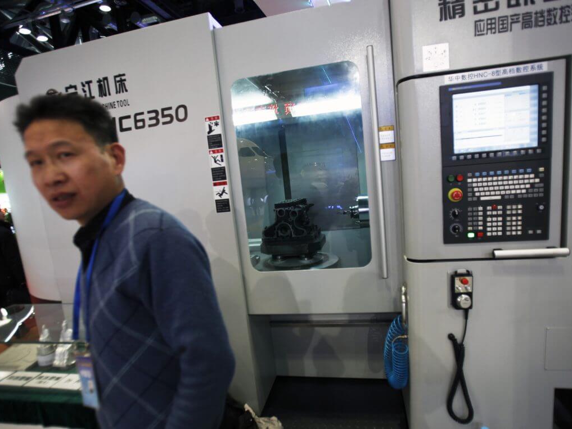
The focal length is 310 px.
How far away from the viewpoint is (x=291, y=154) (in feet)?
7.52

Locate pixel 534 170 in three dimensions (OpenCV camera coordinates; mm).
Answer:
(1071, -190, 1354)

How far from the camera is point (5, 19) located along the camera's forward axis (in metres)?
3.30

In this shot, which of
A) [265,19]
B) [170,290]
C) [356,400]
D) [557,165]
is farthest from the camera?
[356,400]

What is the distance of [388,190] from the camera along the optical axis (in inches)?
66.6

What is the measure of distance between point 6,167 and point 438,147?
3551mm

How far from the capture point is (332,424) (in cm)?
200

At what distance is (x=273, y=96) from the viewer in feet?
6.94

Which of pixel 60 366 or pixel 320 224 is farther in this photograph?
pixel 320 224

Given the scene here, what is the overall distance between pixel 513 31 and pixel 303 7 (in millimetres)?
1890

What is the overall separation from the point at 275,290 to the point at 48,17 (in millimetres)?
4135

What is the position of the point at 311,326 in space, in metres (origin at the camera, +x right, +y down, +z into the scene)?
(0.19, 0.86, 2.35)

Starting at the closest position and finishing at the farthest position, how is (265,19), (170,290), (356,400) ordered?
(170,290), (265,19), (356,400)

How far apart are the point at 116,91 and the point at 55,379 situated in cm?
158

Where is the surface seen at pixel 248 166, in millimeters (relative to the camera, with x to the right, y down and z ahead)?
(-248, -318, 2047)

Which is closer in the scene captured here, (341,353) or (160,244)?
(160,244)

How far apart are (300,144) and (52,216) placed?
1826mm

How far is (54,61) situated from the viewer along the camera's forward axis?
6.42 feet

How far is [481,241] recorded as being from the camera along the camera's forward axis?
1.42m

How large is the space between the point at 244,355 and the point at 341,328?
77cm

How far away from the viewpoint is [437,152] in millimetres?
1396

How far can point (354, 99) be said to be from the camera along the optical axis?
6.24ft
